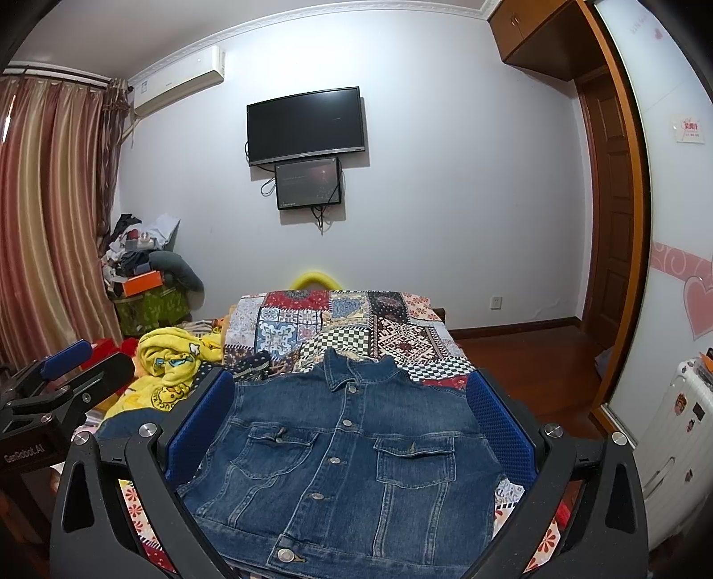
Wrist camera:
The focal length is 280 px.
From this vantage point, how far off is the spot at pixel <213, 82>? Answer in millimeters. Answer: 1276 mm
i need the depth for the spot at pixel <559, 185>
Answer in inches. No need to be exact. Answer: 56 in
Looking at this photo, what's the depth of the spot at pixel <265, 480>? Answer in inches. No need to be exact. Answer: 12 in
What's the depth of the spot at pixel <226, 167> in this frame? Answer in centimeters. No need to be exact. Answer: 150 cm
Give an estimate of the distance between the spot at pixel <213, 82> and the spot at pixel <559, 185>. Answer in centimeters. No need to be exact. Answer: 252 cm
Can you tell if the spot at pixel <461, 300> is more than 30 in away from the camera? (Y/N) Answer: Y
